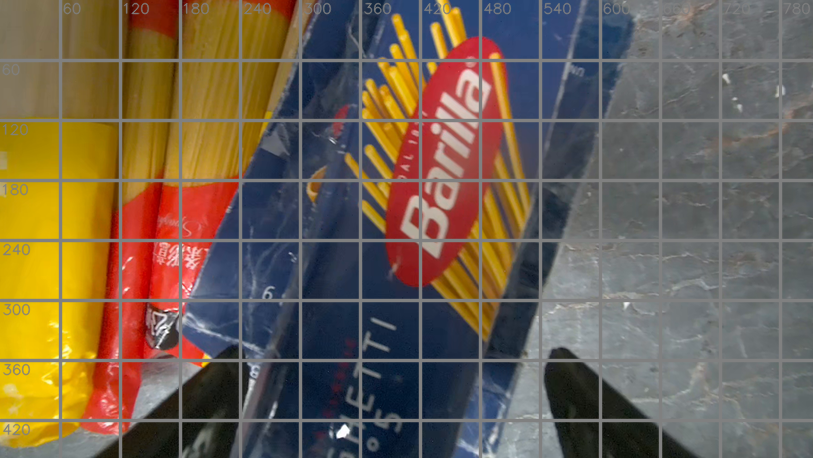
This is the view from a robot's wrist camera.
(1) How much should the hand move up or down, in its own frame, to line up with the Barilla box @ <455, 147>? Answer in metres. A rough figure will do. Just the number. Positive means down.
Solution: -0.05
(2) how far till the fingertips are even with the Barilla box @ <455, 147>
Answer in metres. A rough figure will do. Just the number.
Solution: 0.03
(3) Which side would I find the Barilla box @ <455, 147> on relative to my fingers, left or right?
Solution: right
